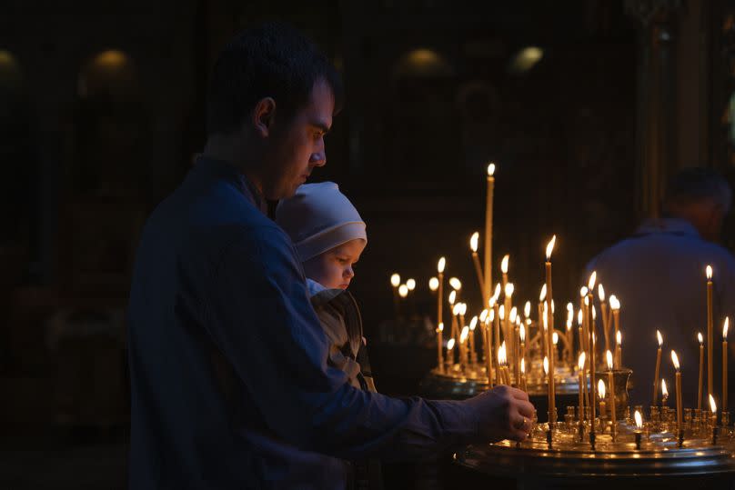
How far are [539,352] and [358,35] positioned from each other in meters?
18.3

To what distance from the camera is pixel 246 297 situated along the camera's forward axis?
273 cm

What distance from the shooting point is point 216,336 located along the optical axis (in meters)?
2.82

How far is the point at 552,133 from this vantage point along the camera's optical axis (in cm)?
1764

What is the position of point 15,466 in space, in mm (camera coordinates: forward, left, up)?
(15696, 2654, -1671)

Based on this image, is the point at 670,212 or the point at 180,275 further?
the point at 670,212

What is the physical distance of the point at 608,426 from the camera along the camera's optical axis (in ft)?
13.5

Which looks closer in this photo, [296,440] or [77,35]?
[296,440]

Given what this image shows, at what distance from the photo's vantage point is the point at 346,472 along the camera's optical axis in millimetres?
3227

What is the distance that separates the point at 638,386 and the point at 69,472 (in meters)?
8.71

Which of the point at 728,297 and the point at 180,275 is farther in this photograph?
the point at 728,297

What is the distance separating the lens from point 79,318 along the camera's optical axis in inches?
731

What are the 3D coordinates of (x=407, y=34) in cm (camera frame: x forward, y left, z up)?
(2502, -47, 253)

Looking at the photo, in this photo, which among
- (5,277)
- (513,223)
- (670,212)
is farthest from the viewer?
(5,277)

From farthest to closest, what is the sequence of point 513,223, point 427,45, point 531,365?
point 427,45, point 513,223, point 531,365

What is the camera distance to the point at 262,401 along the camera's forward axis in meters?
2.77

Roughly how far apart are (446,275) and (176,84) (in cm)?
771

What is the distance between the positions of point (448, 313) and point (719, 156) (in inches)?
84.7

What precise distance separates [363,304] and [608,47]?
12.9 feet

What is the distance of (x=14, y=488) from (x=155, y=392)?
37.8 ft

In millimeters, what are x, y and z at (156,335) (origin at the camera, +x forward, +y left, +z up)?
(2942, 298, -127)

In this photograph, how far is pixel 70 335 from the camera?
722 inches

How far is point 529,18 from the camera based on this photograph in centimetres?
2436
